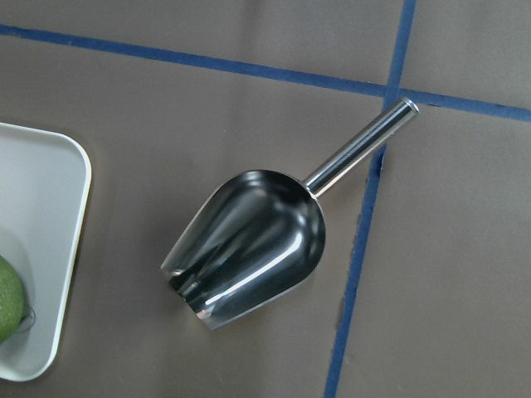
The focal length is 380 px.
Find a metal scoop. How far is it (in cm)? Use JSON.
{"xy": [253, 240], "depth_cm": 30.9}
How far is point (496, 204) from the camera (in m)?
0.32
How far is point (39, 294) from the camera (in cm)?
34.7
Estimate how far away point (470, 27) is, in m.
0.32
